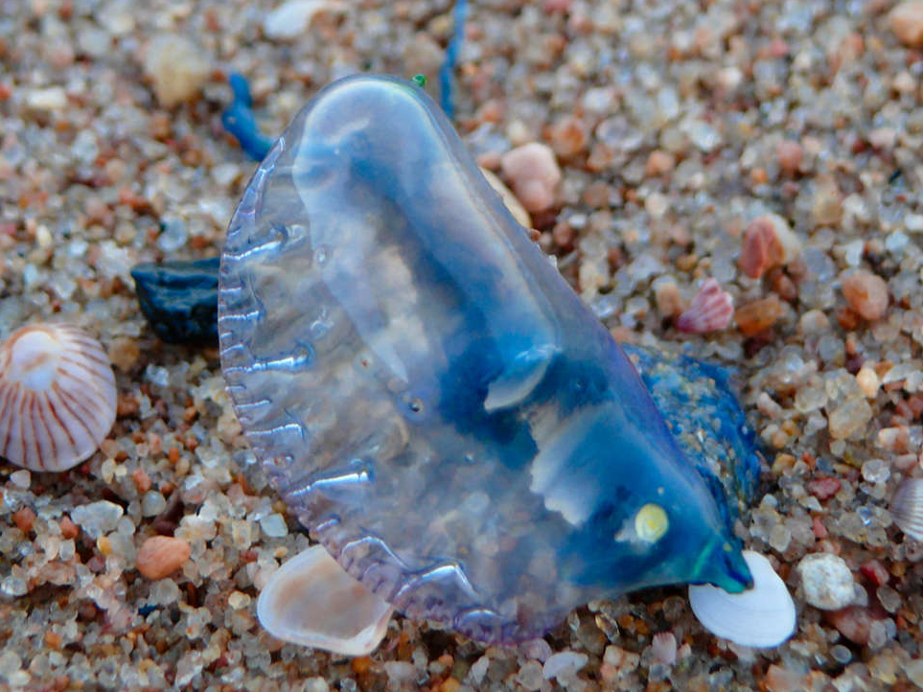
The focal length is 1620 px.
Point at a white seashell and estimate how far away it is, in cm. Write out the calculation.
Location: (46, 397)
Edge pixels: (27, 469), (65, 325)
Size in pixels = √((65 - 27)² + (469 - 325)²) = 149 px
Real size ≈ 1.1 cm
Distance = focal length × real size / size in pixels = 1620 × 1.1 / 149 = 12.0 cm
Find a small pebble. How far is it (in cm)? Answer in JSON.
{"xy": [175, 69], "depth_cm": 14.1}
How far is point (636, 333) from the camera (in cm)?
12.6
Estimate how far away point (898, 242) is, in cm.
12.7
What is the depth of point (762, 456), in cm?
11.8
